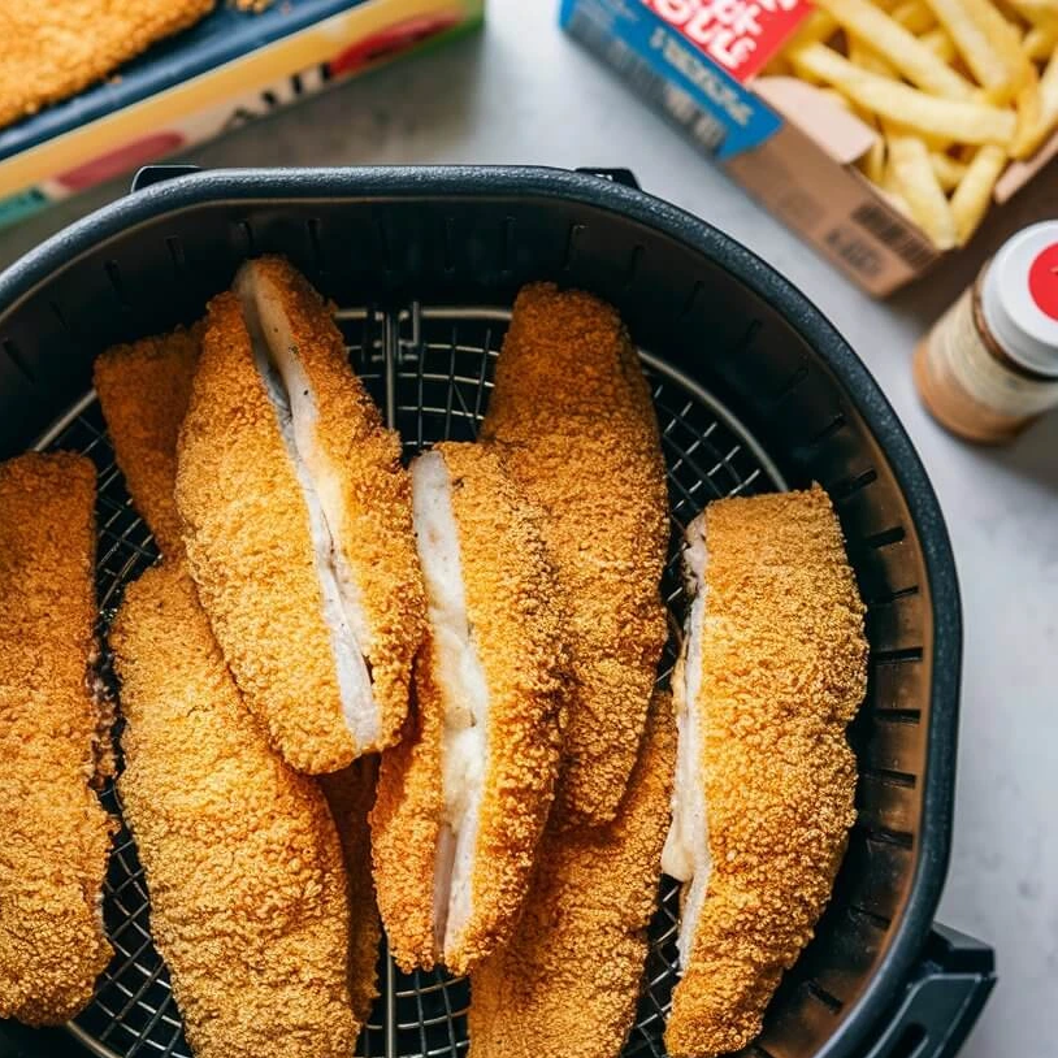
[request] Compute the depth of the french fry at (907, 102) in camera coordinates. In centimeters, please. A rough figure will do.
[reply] About 53 cm.
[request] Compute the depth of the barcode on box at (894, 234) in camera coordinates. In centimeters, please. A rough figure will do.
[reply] About 55 cm.
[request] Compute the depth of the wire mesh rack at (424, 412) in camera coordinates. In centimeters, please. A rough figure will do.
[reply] About 56 cm.
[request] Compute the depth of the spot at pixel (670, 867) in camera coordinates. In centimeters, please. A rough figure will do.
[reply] About 53 cm.
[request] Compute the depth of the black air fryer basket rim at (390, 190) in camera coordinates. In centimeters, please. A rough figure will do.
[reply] About 49 cm.
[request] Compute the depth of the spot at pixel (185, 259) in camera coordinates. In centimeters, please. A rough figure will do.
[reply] About 51 cm.
